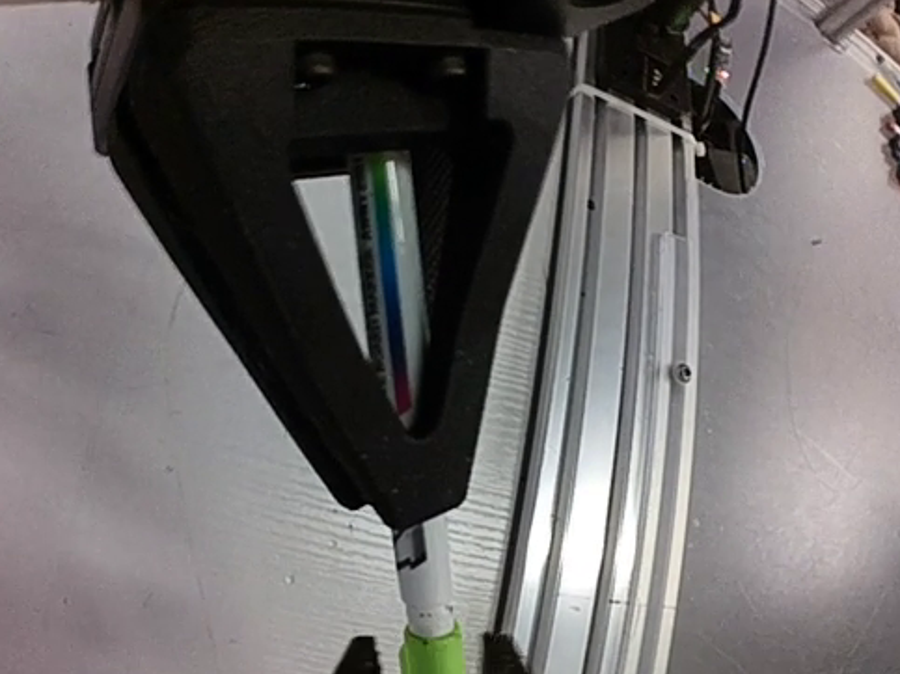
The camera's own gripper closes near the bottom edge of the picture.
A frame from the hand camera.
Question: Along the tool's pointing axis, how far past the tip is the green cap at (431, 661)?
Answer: 0.007 metres from the fingertips.

